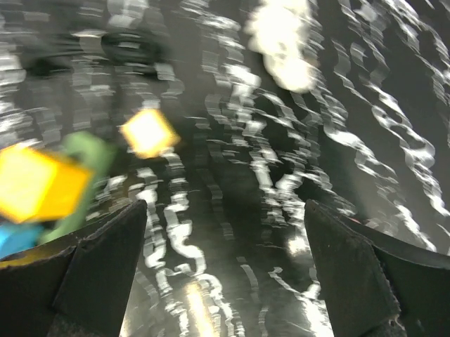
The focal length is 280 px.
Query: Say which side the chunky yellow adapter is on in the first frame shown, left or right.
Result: left
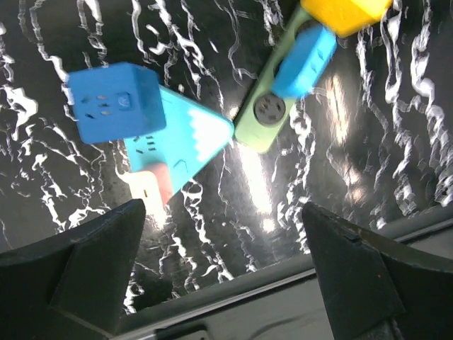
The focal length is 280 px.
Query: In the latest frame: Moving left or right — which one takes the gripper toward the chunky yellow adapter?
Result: right
